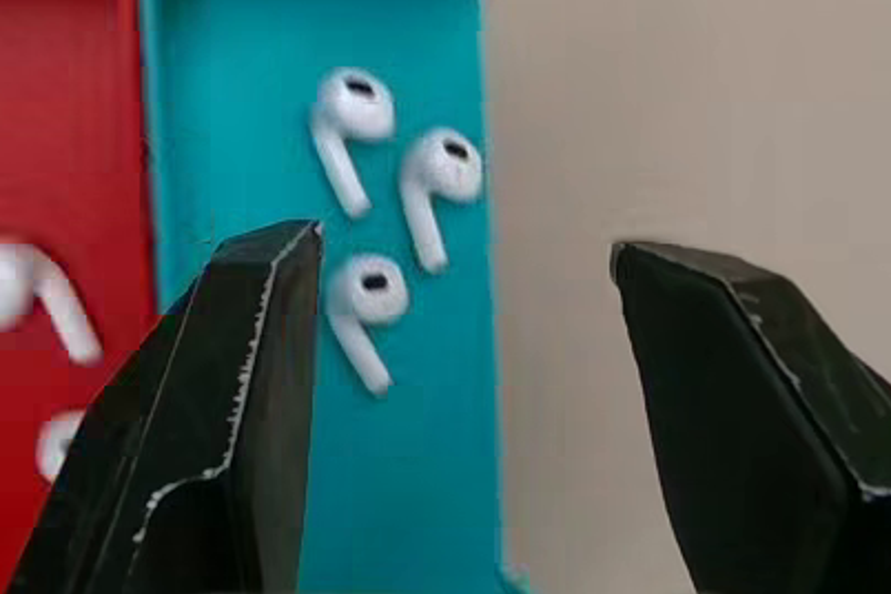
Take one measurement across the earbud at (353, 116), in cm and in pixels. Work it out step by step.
Real span ≈ 2.4 cm
Edges: (331, 185), (368, 73)
Span in pixels = √((368 − 331)² + (185 − 73)²) = 118 px
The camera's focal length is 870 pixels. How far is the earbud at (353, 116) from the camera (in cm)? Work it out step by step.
Distance from the camera = focal length × real span ÷ span in pixels = 870 × 2.4 ÷ 118 = 17.7 cm
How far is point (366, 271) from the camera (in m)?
0.185
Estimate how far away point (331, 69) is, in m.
0.182
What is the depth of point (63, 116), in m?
0.172
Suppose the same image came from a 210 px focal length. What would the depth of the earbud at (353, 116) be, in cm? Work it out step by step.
Distance from the camera = focal length × real span ÷ span in pixels = 210 × 2.4 ÷ 118 = 4.3 cm
